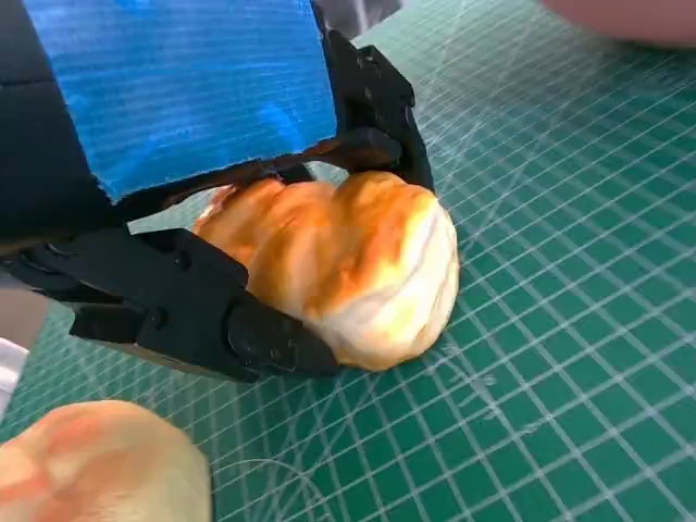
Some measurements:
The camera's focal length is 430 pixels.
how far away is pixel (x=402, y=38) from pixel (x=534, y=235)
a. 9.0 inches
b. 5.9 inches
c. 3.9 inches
a
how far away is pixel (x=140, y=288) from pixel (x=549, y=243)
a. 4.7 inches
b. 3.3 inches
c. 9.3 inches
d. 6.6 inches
a
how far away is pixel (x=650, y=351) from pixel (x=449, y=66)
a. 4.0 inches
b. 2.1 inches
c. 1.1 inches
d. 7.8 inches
d
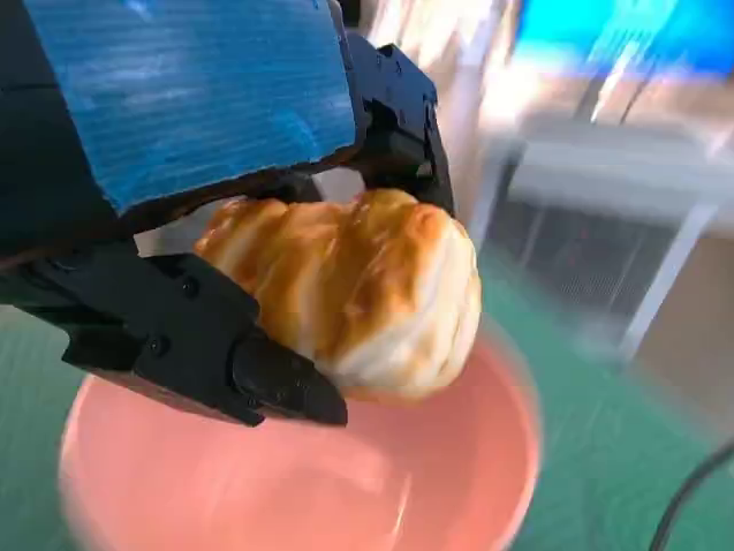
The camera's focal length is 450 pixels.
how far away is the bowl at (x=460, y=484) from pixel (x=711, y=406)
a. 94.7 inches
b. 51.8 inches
b
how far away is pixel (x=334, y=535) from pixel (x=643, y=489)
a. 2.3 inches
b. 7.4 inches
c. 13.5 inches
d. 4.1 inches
b
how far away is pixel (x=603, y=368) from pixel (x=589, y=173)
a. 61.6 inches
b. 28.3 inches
b
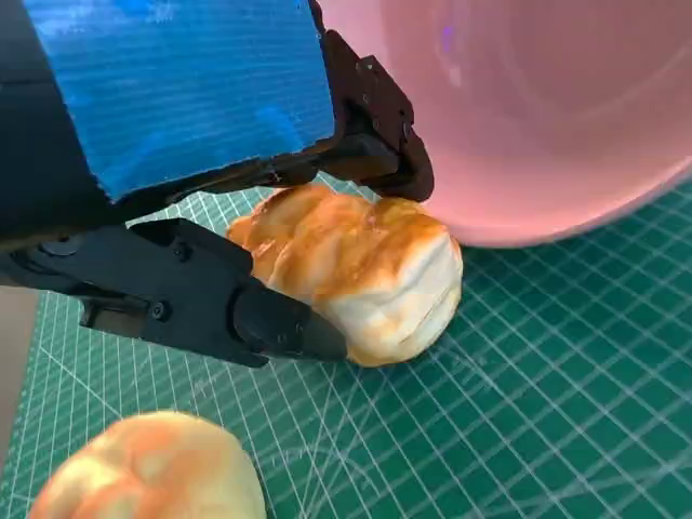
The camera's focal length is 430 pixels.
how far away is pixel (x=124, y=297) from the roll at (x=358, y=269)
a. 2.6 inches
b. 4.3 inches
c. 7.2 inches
a
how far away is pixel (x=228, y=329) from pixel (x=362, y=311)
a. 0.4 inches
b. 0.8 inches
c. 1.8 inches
c
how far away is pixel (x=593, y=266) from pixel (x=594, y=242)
0.5 inches
